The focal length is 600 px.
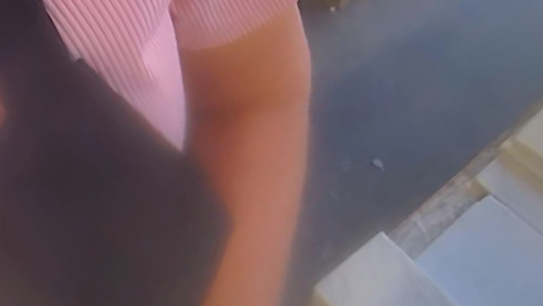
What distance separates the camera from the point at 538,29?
5.916ft

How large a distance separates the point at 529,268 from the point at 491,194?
7.4 centimetres

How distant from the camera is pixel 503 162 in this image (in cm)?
57.2

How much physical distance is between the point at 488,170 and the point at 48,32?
0.482 meters

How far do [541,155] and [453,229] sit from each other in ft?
0.356

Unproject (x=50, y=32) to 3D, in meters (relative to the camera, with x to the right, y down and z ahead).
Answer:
(-0.064, -0.035, 0.177)

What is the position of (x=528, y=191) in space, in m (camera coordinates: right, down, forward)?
(0.236, 0.037, 0.553)

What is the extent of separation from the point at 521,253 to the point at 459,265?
0.054 metres

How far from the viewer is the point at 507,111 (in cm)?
170.1

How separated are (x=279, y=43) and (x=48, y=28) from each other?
0.621 feet

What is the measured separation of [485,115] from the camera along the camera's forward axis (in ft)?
5.678

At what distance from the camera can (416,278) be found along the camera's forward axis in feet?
1.536

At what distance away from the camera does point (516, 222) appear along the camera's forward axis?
0.537 metres

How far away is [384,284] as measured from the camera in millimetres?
467

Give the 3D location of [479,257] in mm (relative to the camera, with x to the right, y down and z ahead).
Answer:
(185, 94, 529)

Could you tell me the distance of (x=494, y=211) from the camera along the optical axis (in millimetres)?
545

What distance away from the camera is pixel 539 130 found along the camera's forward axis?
0.580 metres

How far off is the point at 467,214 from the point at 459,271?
0.055m
